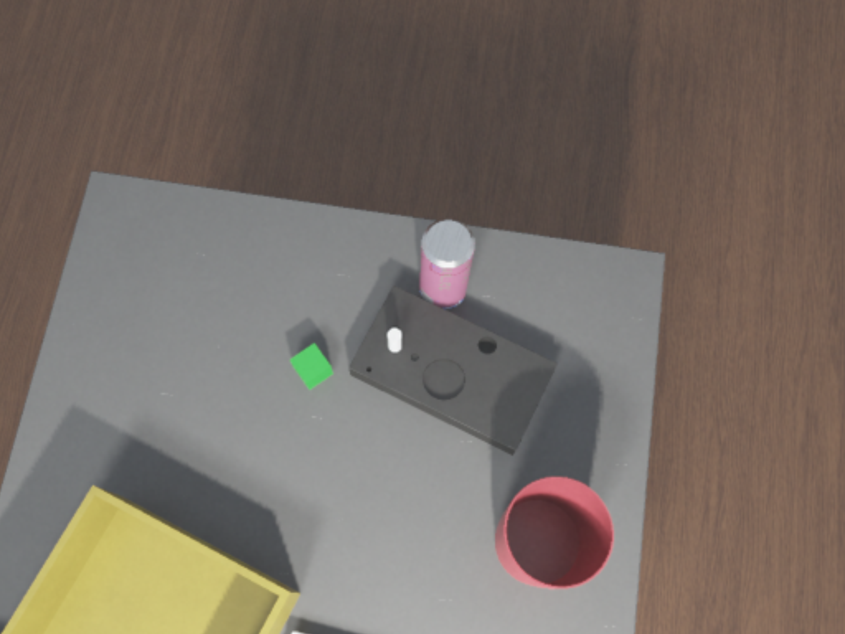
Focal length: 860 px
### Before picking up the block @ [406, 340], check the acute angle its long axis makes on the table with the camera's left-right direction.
27 deg

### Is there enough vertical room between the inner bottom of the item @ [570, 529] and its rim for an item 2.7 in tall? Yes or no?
yes

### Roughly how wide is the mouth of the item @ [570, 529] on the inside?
3.8 in

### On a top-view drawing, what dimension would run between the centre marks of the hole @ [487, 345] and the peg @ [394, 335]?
3.9 in

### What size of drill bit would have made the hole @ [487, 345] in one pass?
0.8 in

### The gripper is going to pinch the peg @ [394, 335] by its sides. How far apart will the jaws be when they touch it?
0.5 in

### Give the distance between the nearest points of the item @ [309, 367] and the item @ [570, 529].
9.4 in

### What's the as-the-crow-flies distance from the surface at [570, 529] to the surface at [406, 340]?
10.4 in

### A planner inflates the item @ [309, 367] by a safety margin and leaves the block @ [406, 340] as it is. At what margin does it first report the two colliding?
0.8 in

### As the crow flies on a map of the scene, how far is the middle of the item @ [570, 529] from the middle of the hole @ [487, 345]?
8.4 in

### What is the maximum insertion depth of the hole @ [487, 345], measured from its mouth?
0.7 in

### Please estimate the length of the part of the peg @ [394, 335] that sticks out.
1.5 in

